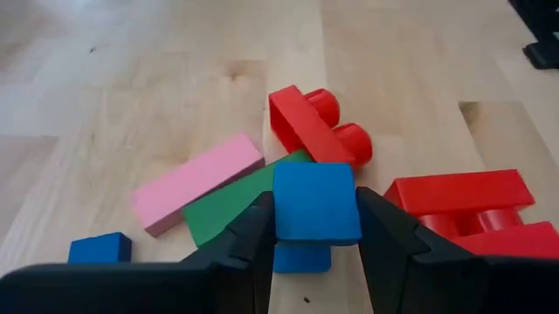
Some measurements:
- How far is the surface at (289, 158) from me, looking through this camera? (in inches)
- The camera is 6.1 in from the surface at (289, 158).
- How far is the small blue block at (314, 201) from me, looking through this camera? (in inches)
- The camera is 3.9 in from the small blue block at (314, 201).
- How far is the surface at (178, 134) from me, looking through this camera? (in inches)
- The camera is 7.6 in from the surface at (178, 134).
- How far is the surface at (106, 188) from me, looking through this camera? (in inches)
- The camera is 6.7 in from the surface at (106, 188).
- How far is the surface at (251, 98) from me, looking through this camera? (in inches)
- The camera is 8.3 in from the surface at (251, 98).
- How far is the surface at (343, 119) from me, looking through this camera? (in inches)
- The camera is 7.8 in from the surface at (343, 119).
